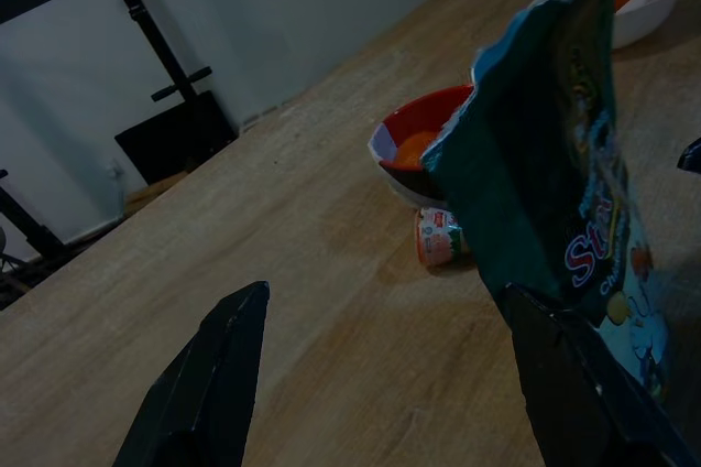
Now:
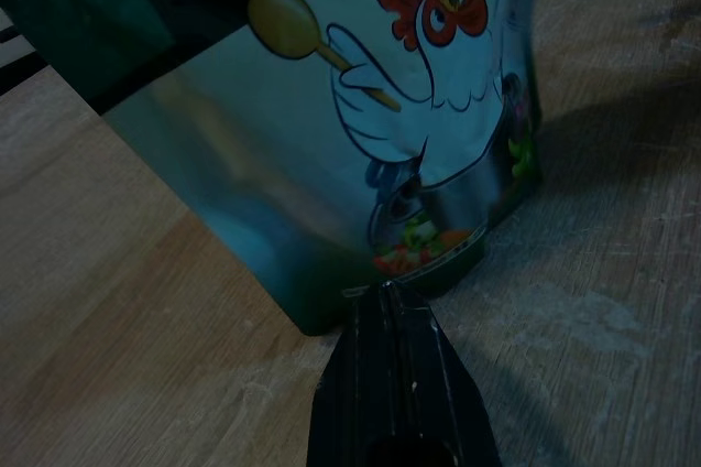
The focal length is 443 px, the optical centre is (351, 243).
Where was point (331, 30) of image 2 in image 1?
moved
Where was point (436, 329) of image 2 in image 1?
on the gripper
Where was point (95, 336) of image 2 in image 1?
[314, 369]
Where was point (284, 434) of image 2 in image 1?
[446, 438]
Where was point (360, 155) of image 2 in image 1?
moved
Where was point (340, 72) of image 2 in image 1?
moved
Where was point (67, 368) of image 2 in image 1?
[300, 386]
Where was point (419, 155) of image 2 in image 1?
moved
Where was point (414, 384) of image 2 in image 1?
on the gripper
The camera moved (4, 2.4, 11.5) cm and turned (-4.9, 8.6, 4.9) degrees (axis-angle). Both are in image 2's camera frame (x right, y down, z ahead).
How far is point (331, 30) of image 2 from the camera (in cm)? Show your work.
Same point in image 1: it moved, so can't triangulate
Depth ≈ 8.4 cm
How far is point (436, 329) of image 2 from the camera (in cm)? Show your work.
Same point in image 1: it moves with the camera, so can't triangulate
Depth ≈ 8.3 cm
